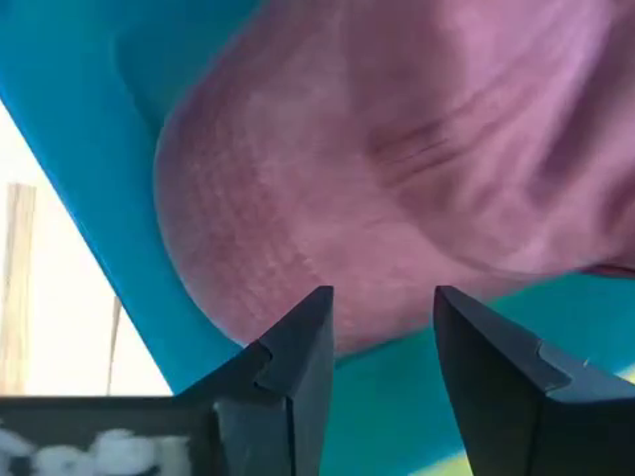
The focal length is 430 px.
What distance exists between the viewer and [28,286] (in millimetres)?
187

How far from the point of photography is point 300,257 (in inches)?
6.03

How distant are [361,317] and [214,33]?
124mm

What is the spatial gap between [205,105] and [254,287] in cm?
6.4

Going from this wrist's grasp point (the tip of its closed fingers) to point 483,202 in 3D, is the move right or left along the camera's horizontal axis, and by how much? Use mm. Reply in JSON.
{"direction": "right", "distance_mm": 40}

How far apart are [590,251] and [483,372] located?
12.8 cm

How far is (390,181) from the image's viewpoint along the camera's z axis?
14.7 centimetres

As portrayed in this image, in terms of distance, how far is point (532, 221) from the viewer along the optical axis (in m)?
0.159

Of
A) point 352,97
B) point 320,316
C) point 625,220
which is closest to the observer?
point 320,316

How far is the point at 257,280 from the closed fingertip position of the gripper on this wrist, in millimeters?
62

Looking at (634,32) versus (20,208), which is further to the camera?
(20,208)

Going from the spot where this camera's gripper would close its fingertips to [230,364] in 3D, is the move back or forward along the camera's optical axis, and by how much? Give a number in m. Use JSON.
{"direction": "back", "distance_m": 0.040}

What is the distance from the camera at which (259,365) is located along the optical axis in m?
0.066

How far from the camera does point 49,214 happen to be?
183mm

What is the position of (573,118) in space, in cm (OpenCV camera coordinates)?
(9.8, -4.6, 15.6)

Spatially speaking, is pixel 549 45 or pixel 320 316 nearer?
pixel 320 316

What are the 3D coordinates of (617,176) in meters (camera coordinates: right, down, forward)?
(0.120, -0.025, 0.161)

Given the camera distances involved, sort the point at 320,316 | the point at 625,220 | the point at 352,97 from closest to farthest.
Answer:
the point at 320,316, the point at 352,97, the point at 625,220

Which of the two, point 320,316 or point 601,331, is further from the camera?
point 601,331

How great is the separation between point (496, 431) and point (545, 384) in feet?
0.057

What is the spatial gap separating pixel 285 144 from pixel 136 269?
60 mm

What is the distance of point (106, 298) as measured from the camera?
0.622 feet

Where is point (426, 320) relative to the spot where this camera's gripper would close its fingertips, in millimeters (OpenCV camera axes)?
(22, 13, 54)

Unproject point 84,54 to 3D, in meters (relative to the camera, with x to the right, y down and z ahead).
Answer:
(-0.077, -0.061, 0.149)

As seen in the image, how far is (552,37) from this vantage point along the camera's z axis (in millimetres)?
145

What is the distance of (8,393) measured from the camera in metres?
0.195

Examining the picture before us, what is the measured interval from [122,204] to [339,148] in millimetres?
70
